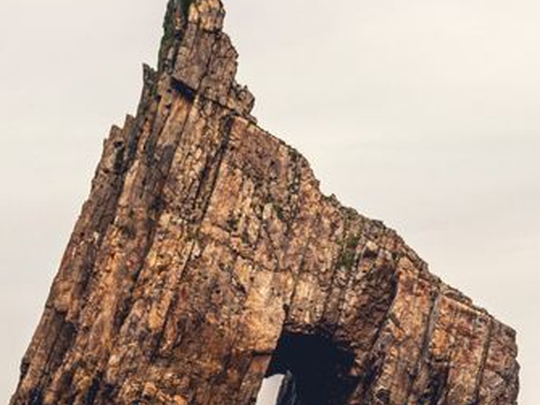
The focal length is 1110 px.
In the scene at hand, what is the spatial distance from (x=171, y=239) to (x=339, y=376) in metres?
8.75

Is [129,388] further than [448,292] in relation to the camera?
No

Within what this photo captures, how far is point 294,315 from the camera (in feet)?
123

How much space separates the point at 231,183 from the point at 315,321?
5.59 metres

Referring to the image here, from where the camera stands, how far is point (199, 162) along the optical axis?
120 ft

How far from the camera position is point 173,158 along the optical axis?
36.3 metres

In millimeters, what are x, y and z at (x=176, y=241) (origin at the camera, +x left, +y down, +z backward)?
(2906, 1203, -35745)

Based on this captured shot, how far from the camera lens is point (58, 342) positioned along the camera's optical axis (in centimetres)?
3642

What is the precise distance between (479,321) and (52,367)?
15454mm

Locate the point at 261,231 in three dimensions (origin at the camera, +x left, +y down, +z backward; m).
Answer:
(0.24, 0.95, -37.17)

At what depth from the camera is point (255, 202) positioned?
123 ft

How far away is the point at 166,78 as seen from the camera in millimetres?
37363

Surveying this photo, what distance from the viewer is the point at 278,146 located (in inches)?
1518

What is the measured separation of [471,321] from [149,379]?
12794 millimetres

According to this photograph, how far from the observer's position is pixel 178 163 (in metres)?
36.3

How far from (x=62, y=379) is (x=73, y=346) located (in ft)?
3.44

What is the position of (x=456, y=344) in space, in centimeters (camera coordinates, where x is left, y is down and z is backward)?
(-683, 519, -4054)

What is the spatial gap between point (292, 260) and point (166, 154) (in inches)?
217

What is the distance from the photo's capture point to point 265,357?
3644 centimetres
